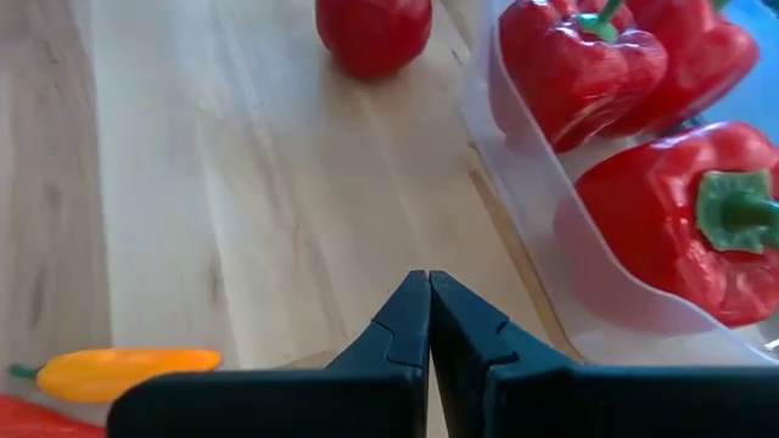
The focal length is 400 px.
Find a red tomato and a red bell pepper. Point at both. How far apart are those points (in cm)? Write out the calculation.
Red tomato: pixel (374, 31), depth ≈ 20.7 cm
Red bell pepper: pixel (712, 49), depth ≈ 17.2 cm
Difference in the image plane ≈ 15.3 cm
Depth difference = 20.7 − 17.2 = 3.5 cm
Total distance = √(difference in the image plane² + depth difference²) = √(15.3² + 3.5²) = 15.7 cm
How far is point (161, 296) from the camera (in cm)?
16.5
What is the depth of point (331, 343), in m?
0.169
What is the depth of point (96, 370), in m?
0.140
